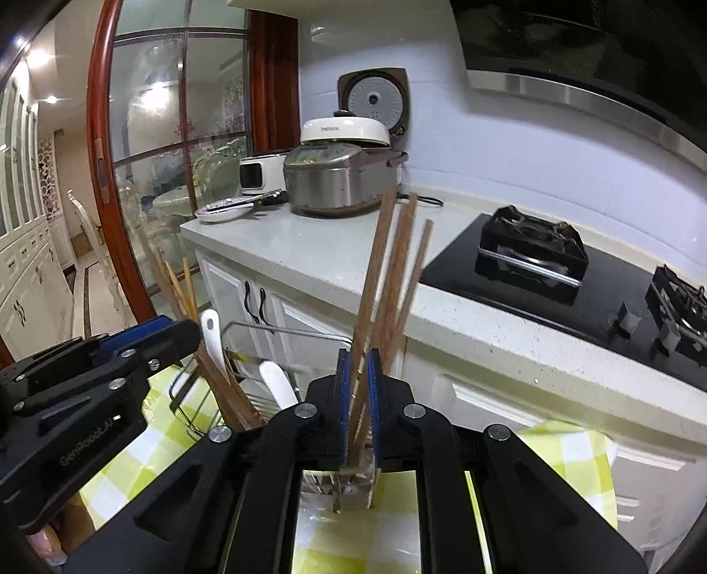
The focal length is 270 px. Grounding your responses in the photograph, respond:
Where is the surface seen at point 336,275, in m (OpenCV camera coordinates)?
(-0.029, -0.025, 0.407)

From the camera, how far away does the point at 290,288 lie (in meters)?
0.504

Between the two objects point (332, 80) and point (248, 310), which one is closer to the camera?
point (248, 310)

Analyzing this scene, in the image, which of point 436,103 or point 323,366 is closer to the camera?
point 323,366

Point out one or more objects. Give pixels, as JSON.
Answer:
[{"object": "metal wire utensil rack", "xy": [283, 329]}]

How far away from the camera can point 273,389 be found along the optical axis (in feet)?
0.593

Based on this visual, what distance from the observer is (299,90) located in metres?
0.901

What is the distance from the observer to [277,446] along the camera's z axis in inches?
2.44

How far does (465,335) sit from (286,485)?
27.3 cm

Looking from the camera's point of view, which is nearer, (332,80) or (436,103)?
(436,103)

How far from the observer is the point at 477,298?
338 mm

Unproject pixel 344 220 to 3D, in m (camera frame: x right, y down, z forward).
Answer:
(-0.026, -0.169, 0.632)

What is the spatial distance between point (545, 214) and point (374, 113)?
60.0 cm

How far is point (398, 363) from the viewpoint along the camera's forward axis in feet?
1.388

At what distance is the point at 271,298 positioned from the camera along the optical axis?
0.574m

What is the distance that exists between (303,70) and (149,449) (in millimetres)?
1277

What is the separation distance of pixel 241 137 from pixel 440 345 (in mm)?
1107

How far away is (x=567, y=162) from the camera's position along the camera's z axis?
0.508 meters
